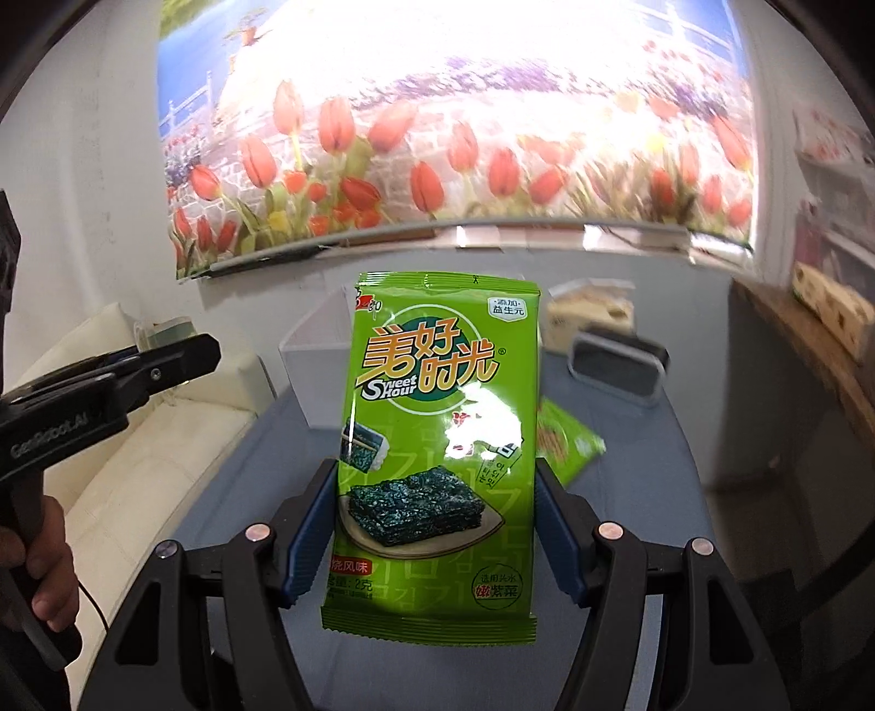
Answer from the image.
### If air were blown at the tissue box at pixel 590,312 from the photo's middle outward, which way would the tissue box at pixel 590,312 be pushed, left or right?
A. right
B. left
A

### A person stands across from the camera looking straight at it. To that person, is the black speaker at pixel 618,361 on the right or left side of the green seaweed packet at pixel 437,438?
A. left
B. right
A

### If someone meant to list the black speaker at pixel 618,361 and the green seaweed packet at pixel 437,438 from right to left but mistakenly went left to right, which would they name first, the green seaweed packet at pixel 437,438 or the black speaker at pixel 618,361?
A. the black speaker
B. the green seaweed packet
B

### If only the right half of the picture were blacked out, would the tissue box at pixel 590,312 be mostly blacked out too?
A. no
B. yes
B

